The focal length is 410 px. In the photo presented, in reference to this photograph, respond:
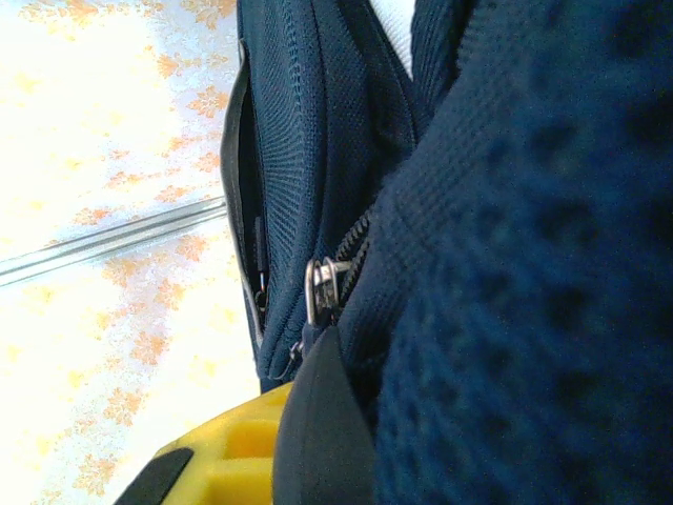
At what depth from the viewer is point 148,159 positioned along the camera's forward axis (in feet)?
1.836

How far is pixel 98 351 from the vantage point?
2.118 ft

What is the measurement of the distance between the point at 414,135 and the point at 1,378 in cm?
73.3

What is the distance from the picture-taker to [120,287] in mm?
686

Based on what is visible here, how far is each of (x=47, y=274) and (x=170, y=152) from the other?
0.310 meters

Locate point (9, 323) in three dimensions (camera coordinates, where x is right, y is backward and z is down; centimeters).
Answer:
(-50.5, -62.2, 11.4)

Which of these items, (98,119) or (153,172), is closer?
(98,119)

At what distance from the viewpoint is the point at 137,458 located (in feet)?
2.019

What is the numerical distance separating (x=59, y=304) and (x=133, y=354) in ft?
0.459

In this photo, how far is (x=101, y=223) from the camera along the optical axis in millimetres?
659

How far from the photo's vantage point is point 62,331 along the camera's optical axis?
64.0cm

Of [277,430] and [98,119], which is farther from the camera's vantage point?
[98,119]

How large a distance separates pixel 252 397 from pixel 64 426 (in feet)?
0.903

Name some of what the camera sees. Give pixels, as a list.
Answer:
- metal zipper ring (321, 289)

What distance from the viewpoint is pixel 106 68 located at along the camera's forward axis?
397 millimetres

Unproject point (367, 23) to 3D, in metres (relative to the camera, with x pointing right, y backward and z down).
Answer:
(0.009, -0.140, -0.077)

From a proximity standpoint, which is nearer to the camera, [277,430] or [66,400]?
[277,430]

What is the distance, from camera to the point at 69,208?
581 mm
